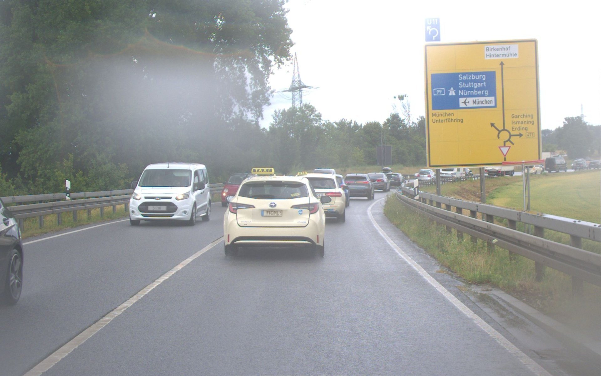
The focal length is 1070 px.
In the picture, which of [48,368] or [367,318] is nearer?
[48,368]

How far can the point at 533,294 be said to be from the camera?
13.3 metres

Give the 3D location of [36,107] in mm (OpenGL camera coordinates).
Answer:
(-16992, 4900, -69588)

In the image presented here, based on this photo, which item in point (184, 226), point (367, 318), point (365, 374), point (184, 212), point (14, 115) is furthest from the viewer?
point (14, 115)

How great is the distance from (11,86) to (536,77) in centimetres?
4600

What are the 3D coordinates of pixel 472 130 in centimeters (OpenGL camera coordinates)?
(622, 191, -3840)

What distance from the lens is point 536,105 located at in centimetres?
3818

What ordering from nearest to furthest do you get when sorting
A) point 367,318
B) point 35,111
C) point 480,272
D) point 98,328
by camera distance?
1. point 98,328
2. point 367,318
3. point 480,272
4. point 35,111

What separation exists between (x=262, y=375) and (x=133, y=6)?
61853mm

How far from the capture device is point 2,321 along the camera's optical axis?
10849 millimetres

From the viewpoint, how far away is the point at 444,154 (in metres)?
38.5

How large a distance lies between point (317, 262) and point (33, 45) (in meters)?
60.1

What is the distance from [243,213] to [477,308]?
21.5ft

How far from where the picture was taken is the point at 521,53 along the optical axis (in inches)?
1503

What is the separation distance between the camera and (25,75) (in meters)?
72.0

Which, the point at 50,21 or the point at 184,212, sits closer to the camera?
the point at 184,212

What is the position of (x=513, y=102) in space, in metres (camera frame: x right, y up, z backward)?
(7.68, 2.90, -38.28)

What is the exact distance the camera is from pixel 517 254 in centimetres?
1627

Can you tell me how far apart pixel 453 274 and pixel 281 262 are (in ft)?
10.9

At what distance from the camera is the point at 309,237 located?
17.7 metres

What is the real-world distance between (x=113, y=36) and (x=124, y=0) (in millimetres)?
2500

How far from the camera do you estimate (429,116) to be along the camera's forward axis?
38508mm

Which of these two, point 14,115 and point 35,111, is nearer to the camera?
point 35,111
